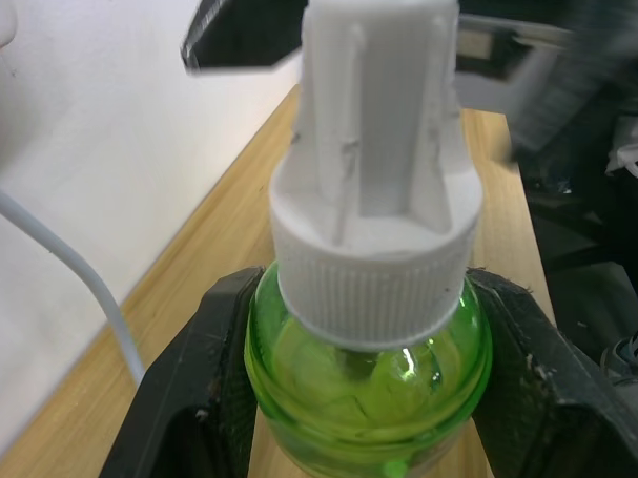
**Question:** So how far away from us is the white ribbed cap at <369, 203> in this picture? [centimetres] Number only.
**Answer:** 5.7

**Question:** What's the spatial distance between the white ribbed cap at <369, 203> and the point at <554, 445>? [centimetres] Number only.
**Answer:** 4.5

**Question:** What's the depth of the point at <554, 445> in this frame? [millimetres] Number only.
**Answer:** 60

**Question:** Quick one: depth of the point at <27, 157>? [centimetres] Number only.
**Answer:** 19.8

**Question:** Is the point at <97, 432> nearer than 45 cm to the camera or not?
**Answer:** Yes.

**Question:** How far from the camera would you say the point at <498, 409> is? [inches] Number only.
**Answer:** 2.7

